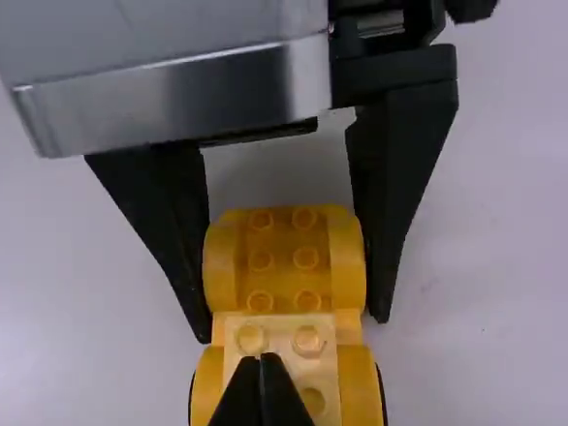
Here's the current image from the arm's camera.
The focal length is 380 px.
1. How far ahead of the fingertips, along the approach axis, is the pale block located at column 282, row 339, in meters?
0.013 m
